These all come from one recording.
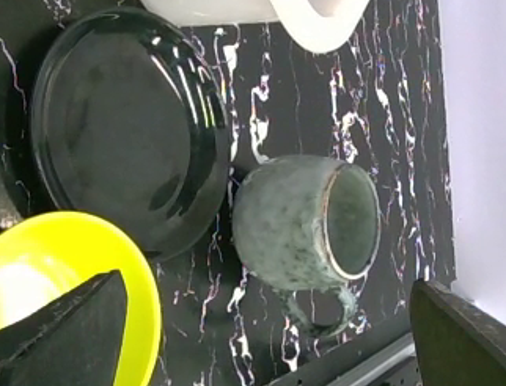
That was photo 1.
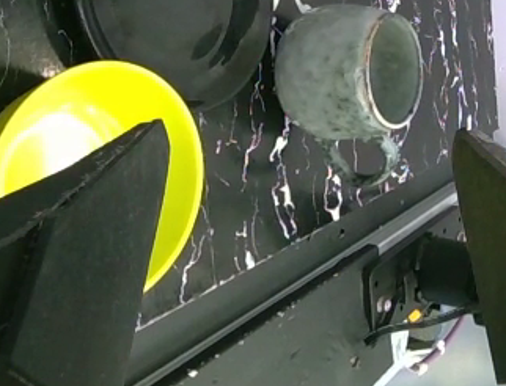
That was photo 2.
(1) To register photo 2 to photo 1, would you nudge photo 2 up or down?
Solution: down
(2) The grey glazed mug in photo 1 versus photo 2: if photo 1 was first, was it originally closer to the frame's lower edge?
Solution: yes
